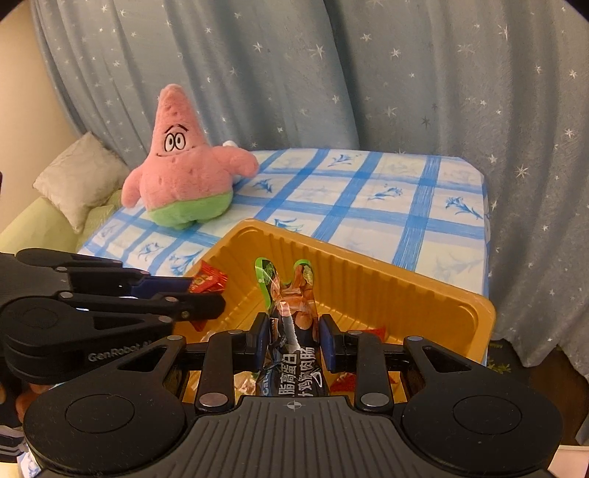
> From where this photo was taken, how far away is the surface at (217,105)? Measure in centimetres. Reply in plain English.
Looking through the camera, the surface at (217,105) is about 67.1 centimetres away.
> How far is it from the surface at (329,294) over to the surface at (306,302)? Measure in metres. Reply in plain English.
The surface at (329,294) and the surface at (306,302) are 0.127 metres apart.
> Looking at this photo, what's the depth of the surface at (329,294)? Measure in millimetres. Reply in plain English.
In camera coordinates, the surface at (329,294) has a depth of 269 millimetres.
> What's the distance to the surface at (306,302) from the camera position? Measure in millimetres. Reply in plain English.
Looking through the camera, the surface at (306,302) is about 146 millimetres away.
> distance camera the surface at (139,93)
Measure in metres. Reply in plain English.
The range from the camera to the surface at (139,93) is 0.758 metres.
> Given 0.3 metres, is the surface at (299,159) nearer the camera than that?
no
